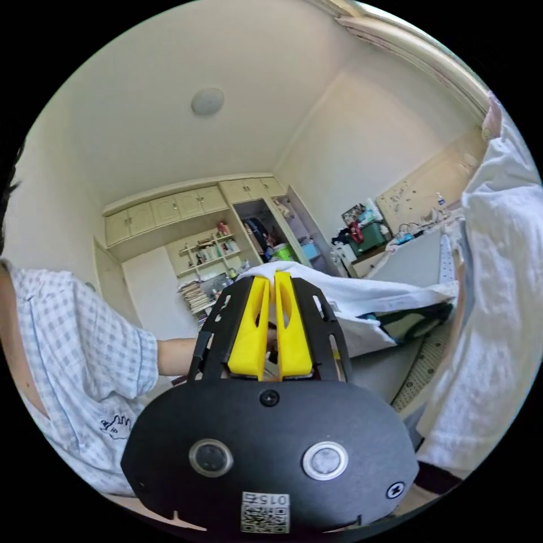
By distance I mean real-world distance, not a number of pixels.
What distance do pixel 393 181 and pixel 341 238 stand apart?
143.5cm

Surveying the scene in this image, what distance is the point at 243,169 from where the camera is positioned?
3.497 m

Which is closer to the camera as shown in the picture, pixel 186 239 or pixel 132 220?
pixel 132 220

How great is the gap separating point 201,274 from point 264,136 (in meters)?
3.336

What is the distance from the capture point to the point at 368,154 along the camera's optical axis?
2.076 m

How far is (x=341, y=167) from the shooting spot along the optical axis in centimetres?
260.7

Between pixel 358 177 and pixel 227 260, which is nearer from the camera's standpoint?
pixel 358 177

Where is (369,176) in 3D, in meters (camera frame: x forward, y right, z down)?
(2.275, 1.747, -1.817)

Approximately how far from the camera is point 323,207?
11.035 ft

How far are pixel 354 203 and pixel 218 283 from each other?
10.225 feet

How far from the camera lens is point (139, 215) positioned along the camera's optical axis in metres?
2.479

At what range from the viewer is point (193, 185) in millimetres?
3009

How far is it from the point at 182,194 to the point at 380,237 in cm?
404.4

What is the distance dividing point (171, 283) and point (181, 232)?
1.158m

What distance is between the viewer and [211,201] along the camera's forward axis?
3234 mm

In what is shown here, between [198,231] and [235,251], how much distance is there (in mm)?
1048

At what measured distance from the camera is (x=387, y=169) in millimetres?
1966

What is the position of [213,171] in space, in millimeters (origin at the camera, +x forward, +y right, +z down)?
(3110, -1382, -2416)

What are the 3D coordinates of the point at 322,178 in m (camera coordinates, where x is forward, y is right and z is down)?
(3.050, 1.079, -2.144)

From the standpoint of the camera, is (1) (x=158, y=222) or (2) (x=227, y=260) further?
(2) (x=227, y=260)

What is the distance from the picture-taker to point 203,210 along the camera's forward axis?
3115 mm
